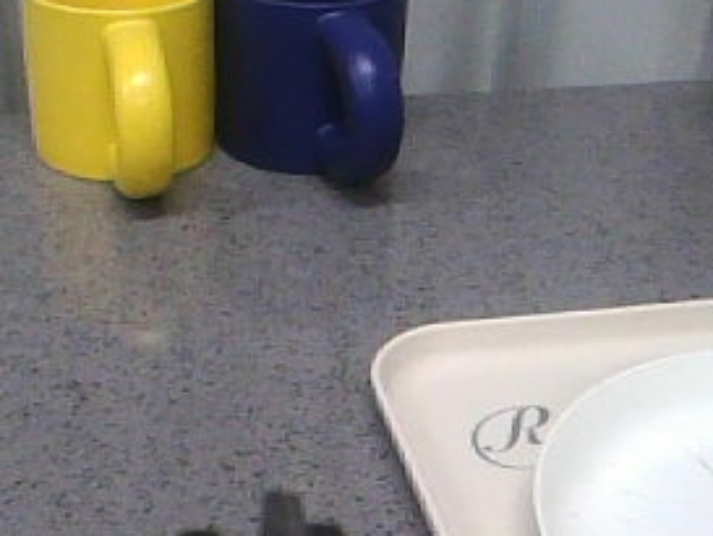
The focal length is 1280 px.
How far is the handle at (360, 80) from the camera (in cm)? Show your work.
Actual span ≈ 7.1 cm
Edges: (359, 184), (362, 17)
Apparent span = √((362 - 359)² + (184 - 17)²) = 167 px
Distance from the camera = focal length · actual span / apparent span = 1280 · 7.1 / 167 = 54.4 cm
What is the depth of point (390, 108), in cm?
53.6
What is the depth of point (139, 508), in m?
0.389
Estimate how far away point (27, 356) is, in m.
0.460
